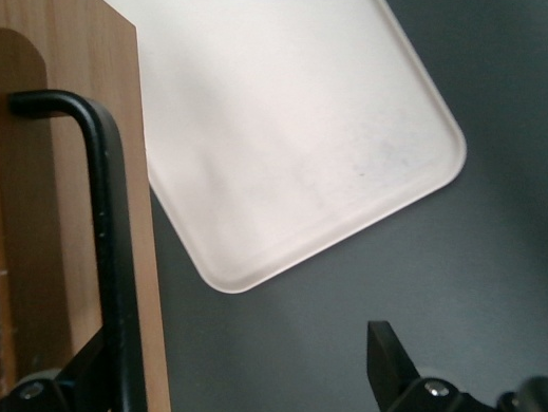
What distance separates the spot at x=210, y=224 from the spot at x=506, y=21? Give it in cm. 33.2 cm
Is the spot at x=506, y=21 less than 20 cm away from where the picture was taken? No
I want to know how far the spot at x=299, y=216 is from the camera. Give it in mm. 396 mm
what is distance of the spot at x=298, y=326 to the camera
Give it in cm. 40.4 cm
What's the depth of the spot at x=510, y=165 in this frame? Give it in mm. 367 mm
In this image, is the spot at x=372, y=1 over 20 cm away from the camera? Yes
